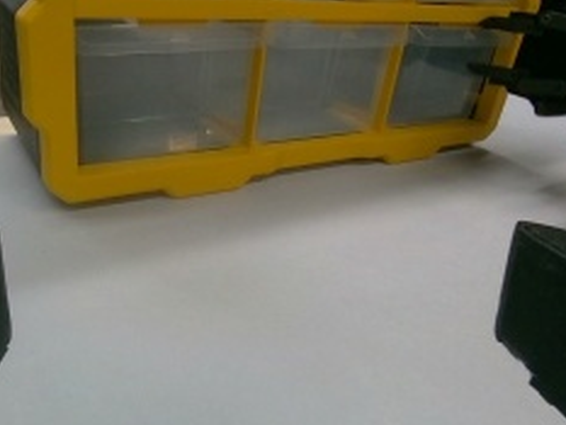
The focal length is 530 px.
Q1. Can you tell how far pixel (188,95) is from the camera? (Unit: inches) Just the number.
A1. 12.5

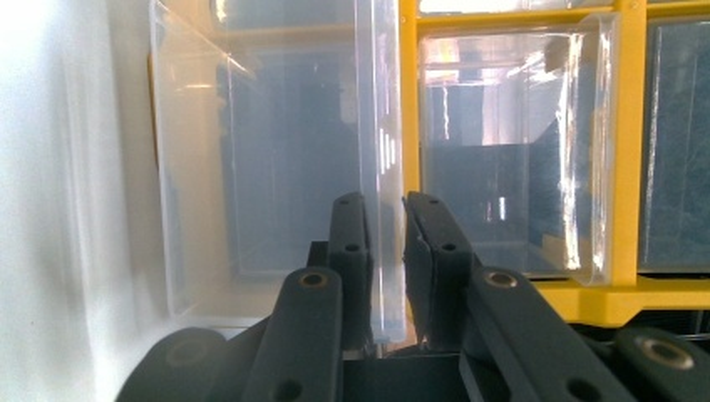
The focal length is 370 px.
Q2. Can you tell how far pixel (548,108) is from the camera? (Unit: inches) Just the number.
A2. 7.2

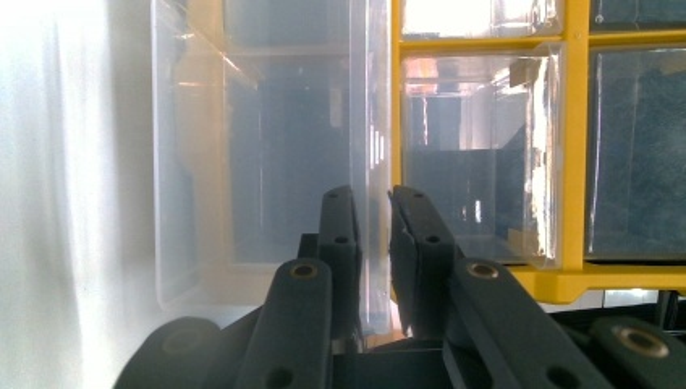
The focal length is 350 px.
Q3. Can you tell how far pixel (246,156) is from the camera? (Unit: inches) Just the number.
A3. 6.6

